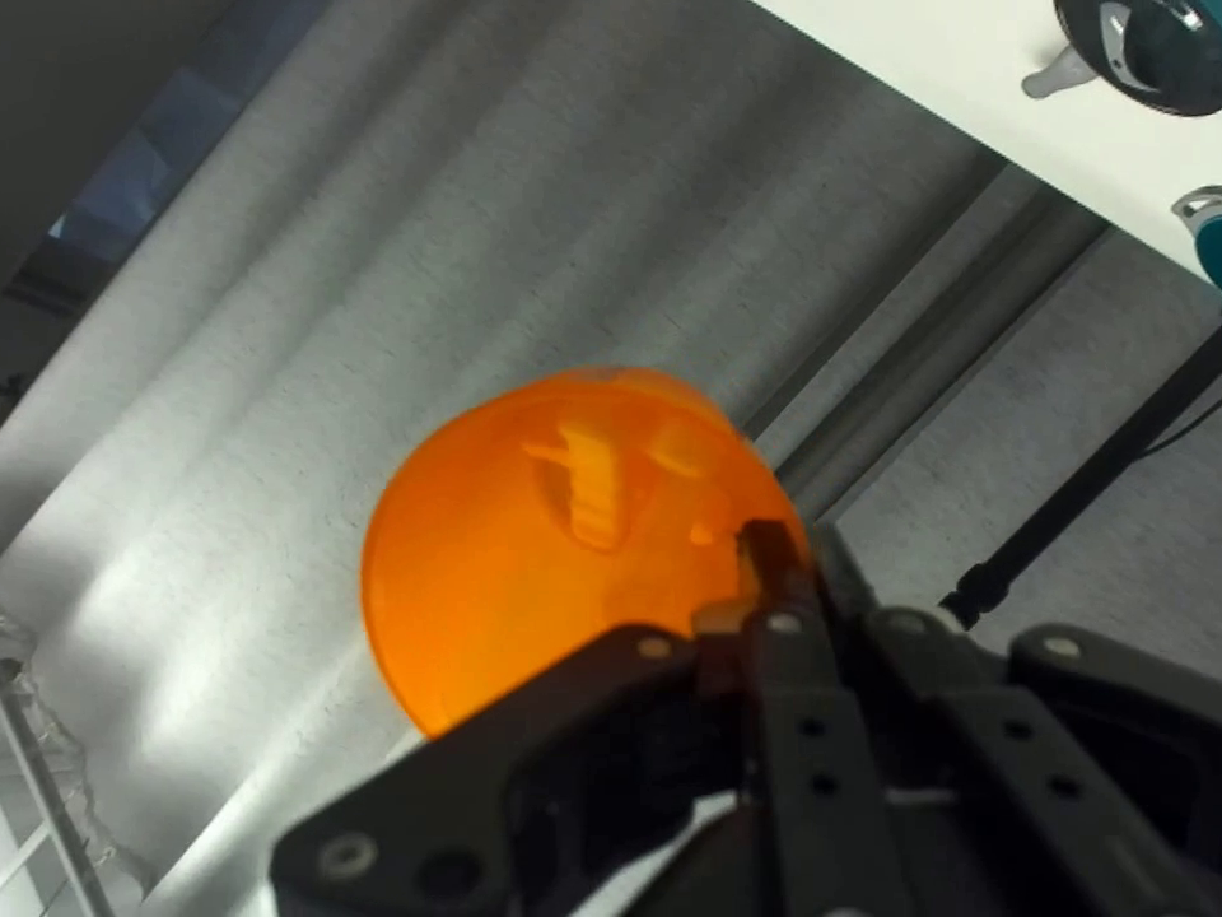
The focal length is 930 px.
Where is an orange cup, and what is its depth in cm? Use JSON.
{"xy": [567, 507], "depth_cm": 19.8}
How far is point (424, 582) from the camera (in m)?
0.182
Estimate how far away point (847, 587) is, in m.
0.141
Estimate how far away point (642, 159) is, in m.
1.434
